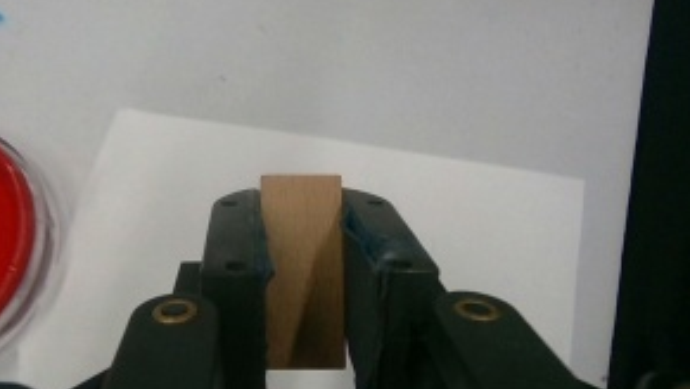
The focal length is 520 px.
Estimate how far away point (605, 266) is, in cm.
14.8
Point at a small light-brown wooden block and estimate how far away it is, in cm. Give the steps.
Pixel: (299, 198)
Opposite edges: (300, 177), (307, 369)
Size in pixels = sqrt((307 - 300)^2 + (369 - 177)^2) = 192 px
Real size ≈ 3.8 cm
Depth = focal length * real size / size in pixels = 520 * 3.8 / 192 = 10.3 cm
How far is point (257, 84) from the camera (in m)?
0.172
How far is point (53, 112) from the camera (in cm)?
17.7
